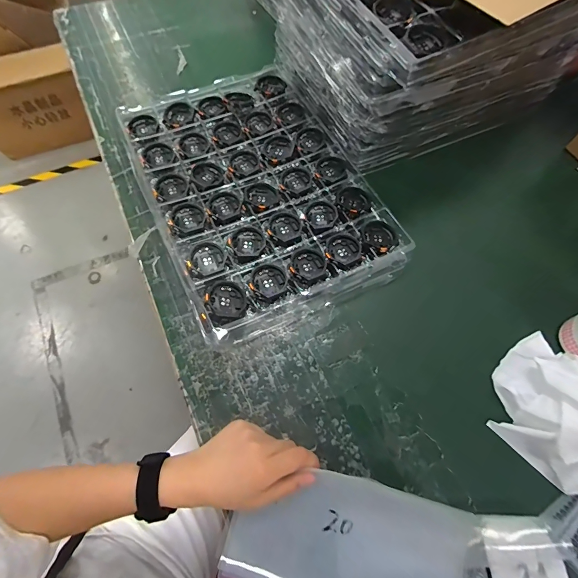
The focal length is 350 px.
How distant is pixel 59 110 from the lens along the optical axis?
56.20 inches

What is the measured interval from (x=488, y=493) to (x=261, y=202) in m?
0.450

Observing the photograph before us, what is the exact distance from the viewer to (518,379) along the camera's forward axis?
0.419 metres

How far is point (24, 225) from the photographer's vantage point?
4.583ft

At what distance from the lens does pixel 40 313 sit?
4.084ft

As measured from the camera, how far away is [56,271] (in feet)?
4.357

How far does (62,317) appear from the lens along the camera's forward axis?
124.4 cm

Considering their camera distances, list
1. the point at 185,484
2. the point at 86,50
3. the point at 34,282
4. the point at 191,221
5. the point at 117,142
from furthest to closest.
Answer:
the point at 34,282 → the point at 86,50 → the point at 117,142 → the point at 191,221 → the point at 185,484

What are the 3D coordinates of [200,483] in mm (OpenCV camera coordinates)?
(-87, 192, 343)

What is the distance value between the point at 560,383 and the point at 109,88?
82.9cm

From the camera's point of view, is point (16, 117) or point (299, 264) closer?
point (299, 264)

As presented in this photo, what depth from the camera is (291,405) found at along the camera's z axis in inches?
16.45

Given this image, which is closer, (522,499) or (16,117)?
(522,499)

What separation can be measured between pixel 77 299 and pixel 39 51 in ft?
2.982

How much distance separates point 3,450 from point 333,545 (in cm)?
113.9

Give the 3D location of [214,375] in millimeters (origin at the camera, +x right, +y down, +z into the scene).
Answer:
(-93, 106, 431)

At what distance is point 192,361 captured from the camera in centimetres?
43.6

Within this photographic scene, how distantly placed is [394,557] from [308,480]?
11.0cm

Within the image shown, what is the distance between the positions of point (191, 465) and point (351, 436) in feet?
0.590

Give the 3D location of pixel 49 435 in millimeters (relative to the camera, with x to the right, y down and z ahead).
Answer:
(-730, 448, 1062)

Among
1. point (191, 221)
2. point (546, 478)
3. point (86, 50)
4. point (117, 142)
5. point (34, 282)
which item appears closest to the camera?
point (546, 478)

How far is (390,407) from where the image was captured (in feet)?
1.376

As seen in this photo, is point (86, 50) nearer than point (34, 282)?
Yes
